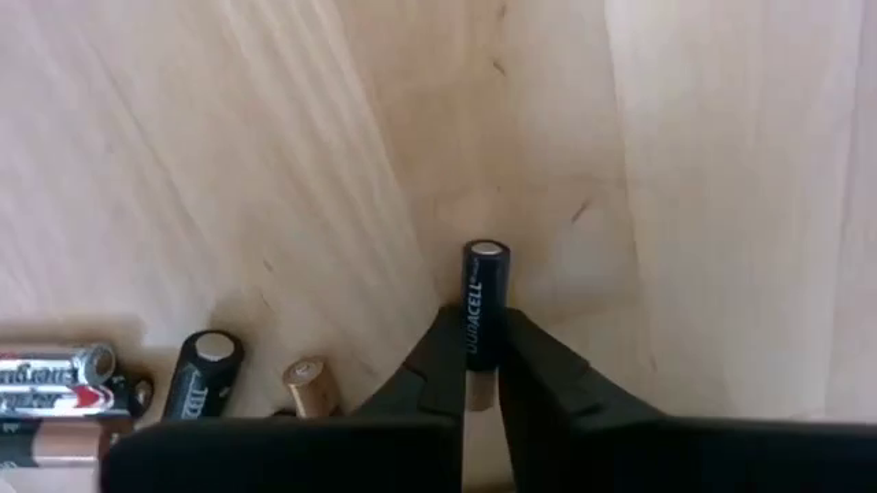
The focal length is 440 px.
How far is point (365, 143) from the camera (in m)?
0.088
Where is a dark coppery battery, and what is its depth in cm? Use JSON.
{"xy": [211, 351], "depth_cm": 10.1}
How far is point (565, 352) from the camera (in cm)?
8.1
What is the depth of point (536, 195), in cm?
9.3
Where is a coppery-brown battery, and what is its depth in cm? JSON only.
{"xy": [309, 381], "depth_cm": 10.6}
